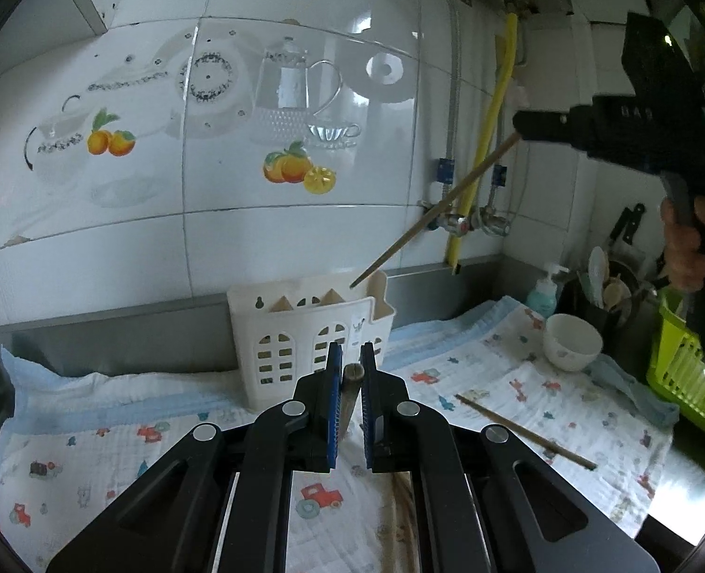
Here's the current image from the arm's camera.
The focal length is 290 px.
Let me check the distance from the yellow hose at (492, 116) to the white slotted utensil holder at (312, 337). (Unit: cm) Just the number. 44.0
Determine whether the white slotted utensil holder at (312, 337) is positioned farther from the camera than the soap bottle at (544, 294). No.
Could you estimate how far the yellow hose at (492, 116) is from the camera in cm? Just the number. 37.8
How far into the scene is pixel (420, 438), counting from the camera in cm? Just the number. 6.7
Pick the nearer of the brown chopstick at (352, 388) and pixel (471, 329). brown chopstick at (352, 388)
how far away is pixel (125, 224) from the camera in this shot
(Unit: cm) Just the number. 25.2
